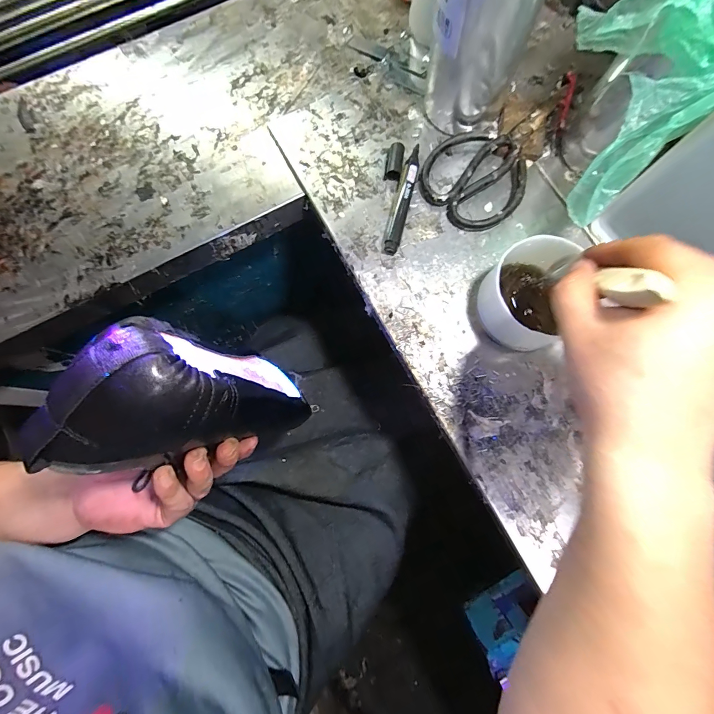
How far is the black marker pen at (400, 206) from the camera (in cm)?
36.4
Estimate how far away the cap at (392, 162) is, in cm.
37.2
